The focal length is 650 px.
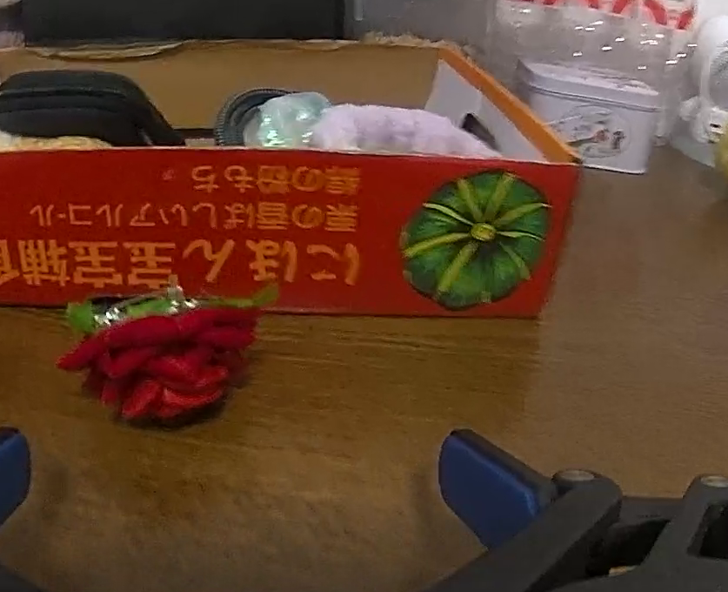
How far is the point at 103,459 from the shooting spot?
7.18 inches

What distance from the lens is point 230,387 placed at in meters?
0.218

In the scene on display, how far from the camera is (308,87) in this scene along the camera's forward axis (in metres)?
0.424

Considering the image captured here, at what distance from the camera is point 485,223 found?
9.52 inches

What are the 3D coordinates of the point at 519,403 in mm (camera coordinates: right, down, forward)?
(57, 38, 227)

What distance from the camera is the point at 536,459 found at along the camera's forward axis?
0.666 feet

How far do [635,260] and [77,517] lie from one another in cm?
29.7

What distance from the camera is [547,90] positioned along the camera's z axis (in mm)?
430

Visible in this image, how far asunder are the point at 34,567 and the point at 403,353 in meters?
0.150

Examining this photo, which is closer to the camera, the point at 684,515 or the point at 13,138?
the point at 684,515

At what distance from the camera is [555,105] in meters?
0.433

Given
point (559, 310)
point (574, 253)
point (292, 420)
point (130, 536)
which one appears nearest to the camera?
point (130, 536)

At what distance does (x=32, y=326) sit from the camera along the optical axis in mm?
232

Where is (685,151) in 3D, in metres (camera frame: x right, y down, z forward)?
(0.295, -0.125, 0.522)

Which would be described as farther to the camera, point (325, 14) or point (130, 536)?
point (325, 14)

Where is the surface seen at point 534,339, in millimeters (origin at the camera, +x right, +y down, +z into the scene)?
(71, 18, 260)

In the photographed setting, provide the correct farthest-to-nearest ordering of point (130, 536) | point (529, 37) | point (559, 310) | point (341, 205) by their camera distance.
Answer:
1. point (529, 37)
2. point (559, 310)
3. point (341, 205)
4. point (130, 536)

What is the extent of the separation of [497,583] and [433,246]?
0.185 metres

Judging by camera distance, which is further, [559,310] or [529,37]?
[529,37]

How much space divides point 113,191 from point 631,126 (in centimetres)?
37.6

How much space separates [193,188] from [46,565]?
135 mm

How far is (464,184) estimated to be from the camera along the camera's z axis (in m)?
0.231

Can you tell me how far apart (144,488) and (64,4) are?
42.0cm
